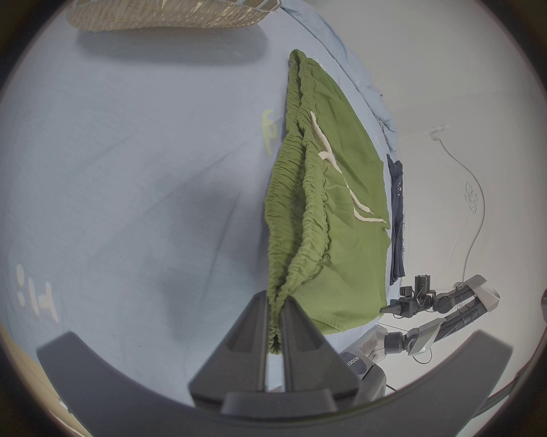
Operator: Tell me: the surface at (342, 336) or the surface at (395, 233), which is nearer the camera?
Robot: Should be the surface at (342, 336).
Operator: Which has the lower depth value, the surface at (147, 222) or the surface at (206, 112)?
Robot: Going with the surface at (147, 222).
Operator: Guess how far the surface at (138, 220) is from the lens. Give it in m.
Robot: Depth: 0.070 metres.
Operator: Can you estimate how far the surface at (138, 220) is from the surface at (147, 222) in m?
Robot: It's about 0.006 metres.
